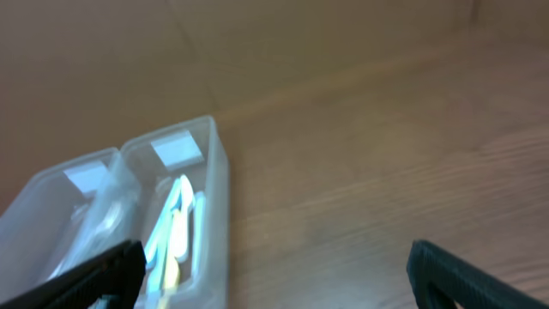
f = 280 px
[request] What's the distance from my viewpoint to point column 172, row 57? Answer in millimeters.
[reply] 629 millimeters
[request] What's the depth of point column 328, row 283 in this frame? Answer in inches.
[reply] 13.0 inches
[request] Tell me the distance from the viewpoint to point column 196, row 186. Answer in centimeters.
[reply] 52.6 centimeters
